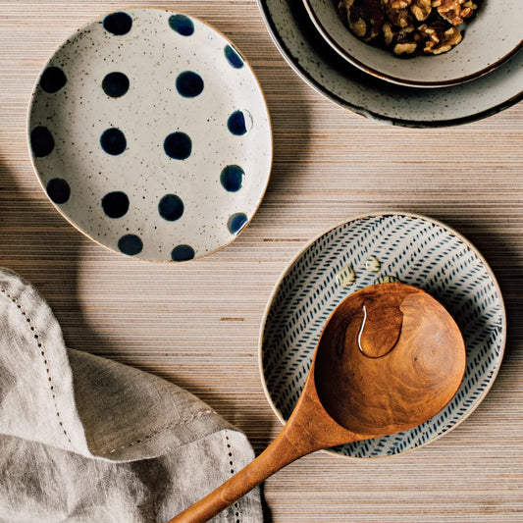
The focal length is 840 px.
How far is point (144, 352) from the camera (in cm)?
51.8
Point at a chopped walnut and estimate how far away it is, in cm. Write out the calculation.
Location: (440, 37)
Edges: (420, 32), (461, 37)
Apparent span = √((461 - 420)² + (37 - 32)²) = 41 px
Actual span ≈ 2.3 cm
Distance = focal length × actual span / apparent span = 840 × 2.3 / 41 = 47.1 cm
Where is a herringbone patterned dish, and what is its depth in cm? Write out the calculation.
Location: (399, 262)
Edges: (262, 325), (501, 297)
Apparent span = √((501 - 262)² + (325 - 297)²) = 241 px
Actual span ≈ 14.4 cm
Distance = focal length × actual span / apparent span = 840 × 14.4 / 241 = 50.2 cm
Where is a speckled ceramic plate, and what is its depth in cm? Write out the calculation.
Location: (152, 134)
Edges: (85, 26), (221, 246)
Apparent span = √((221 - 85)² + (246 - 26)²) = 259 px
Actual span ≈ 15.4 cm
Distance = focal length × actual span / apparent span = 840 × 15.4 / 259 = 49.9 cm
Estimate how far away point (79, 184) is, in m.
0.51
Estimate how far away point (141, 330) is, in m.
0.52
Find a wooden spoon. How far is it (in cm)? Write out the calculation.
Location: (360, 384)
Edges: (169, 522), (445, 310)
Apparent span = √((445 - 169)² + (522 - 310)²) = 348 px
Actual span ≈ 20.4 cm
Distance = focal length × actual span / apparent span = 840 × 20.4 / 348 = 49.2 cm
